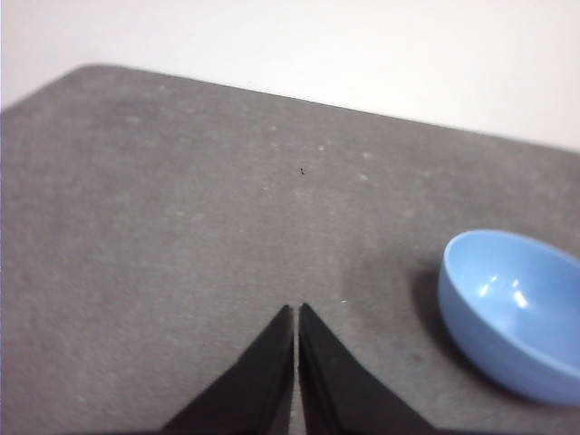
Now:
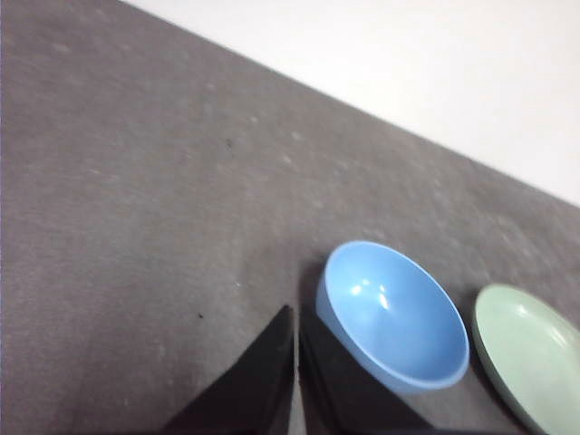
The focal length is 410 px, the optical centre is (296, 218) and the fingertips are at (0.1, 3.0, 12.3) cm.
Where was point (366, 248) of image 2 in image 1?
[485, 237]
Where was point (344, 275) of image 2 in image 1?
[468, 270]
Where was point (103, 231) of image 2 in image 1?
[196, 265]
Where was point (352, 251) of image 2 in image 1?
[469, 241]
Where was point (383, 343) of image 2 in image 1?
[536, 339]
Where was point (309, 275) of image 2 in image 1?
[420, 284]
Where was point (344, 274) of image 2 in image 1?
[468, 269]
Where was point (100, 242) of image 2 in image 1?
[194, 275]
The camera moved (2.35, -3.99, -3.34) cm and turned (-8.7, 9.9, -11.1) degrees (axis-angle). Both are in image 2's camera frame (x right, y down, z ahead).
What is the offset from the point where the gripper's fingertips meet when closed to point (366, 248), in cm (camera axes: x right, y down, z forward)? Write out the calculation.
Same point in image 1: (485, 237)
Lens distortion: small
Without the rotation = (485, 237) rotated by (8.7, -9.9, 11.1) degrees = (404, 203)
Parallax in y = 203 - 248 = -45 px
Pixels from centre = 203 - 218 = -15 px
Depth = (focal length × move down - pixels from centre × move ahead) / parallax = (410 × (-3.99) - (-15) × (-3.34)) / (-45) = (-1635.9 - 50.1) / (-45) = -1686 / (-45) = 37.5 cm
Right of the camera = (x - centre x) × depth / focal length = (366 - 296) × 37.5 / 410 = 6.4 cm
Down from the camera = (y - centre y) × depth / focal length = (248 - 218) × 37.5 / 410 = 2.7 cm
From the fingertips = (right, down, depth) - fingertips = (6.4, 2.7, 37.5) - (0.1, 3.0, 12.3) = (6.3, -0.3, 25.2) cm
Between the fingers? no
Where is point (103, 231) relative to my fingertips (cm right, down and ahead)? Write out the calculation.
Same point in image 1: (196, 265)
Lens distortion: small
Without the rotation = (196, 265) rotated by (8.7, -9.9, 11.1) degrees = (116, 175)
Parallax in y = 175 - 231 = -56 px
Pixels from centre = 175 - 218 = -43 px
Depth = (focal length × move down - pixels from centre × move ahead) / parallax = (410 × (-3.99) - (-43) × (-3.34)) / (-56) = (-1635.9 - 143.62) / (-56) = -1779.52 / (-56) = 31.8 cm
Right of the camera ≈ -14.8 cm
Down from the camera ≈ 1.0 cm
From the fingertips = (right, down, depth) - fingertips = (-14.8, 1.0, 31.8) - (0.1, 3.0, 12.3) = (-14.9, -2.0, 19.5) cm
Between the fingers? no
